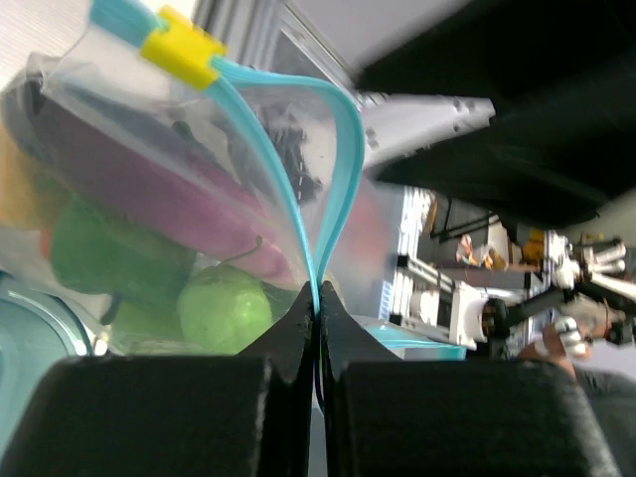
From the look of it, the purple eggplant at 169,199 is 17.9 centimeters from the camera.
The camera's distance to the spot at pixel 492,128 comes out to 11.5 centimeters.
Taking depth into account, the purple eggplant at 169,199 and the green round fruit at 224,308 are 5.7 centimeters apart.
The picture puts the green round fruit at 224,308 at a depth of 18.3 centimeters.
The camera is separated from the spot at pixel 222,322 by 18.3 centimeters.
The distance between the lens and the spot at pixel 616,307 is 100.1 centimeters.
